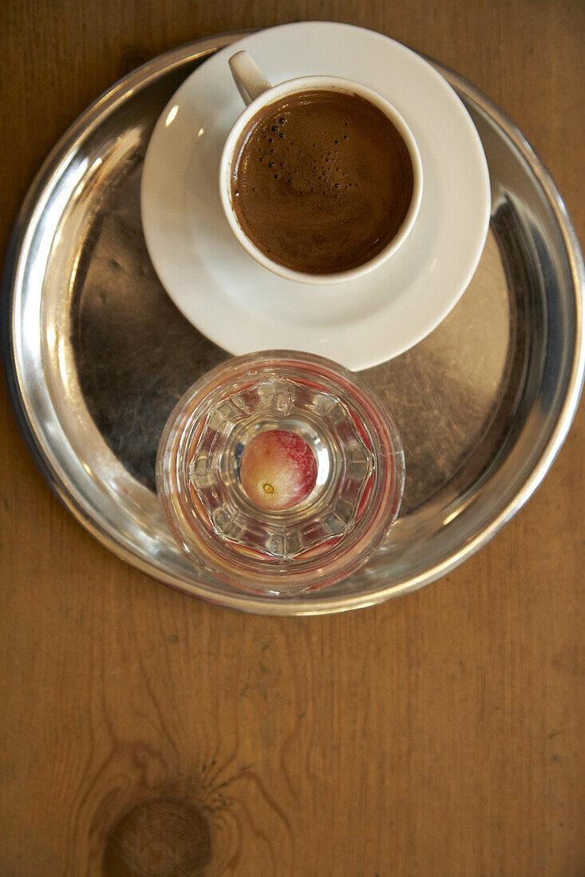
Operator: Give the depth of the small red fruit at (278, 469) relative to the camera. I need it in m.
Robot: 0.314 m
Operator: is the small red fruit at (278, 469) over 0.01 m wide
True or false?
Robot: true
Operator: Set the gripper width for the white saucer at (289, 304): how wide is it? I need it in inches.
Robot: 4.4 in
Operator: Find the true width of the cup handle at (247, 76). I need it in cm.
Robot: 0.8 cm
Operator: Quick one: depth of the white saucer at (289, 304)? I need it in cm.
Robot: 31.6 cm
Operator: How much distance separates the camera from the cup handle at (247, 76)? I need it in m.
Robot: 0.290 m
